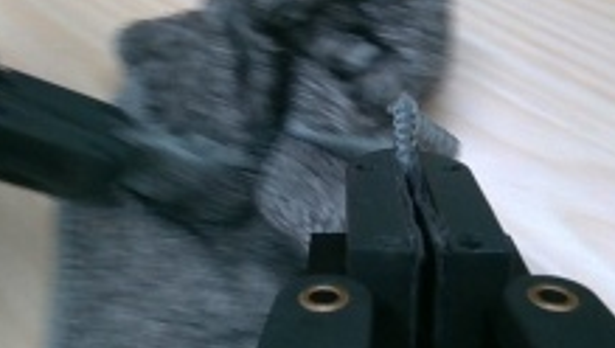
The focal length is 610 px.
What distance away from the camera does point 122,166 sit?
166 mm

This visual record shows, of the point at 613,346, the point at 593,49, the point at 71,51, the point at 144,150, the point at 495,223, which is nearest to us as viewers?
the point at 613,346

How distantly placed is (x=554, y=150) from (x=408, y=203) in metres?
0.131

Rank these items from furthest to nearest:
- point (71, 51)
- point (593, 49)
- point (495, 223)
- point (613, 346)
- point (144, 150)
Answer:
point (71, 51) → point (593, 49) → point (144, 150) → point (495, 223) → point (613, 346)

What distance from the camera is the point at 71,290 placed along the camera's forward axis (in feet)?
0.649

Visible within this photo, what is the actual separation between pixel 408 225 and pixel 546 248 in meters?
0.118

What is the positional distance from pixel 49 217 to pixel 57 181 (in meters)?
0.057

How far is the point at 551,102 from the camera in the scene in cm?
21.3

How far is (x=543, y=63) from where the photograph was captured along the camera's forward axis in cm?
22.3

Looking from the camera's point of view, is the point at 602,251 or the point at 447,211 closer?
the point at 447,211

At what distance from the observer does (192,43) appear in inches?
7.95

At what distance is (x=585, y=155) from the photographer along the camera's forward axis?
20.0 centimetres

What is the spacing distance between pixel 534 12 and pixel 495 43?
0.076ft

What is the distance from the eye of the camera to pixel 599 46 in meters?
0.224

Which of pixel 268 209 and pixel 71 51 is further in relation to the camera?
pixel 71 51

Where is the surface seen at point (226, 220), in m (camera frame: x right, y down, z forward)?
(-0.025, 0.014, 0.195)

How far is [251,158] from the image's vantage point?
19.1cm

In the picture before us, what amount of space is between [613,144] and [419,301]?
151mm

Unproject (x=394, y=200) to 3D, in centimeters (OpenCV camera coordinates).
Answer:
(1.3, 0.4, 9.2)

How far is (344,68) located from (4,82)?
0.317ft

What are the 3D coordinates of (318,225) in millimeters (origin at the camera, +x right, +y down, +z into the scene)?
(4, 15, 174)

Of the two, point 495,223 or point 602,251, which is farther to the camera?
point 602,251

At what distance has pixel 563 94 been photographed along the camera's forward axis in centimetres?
21.4
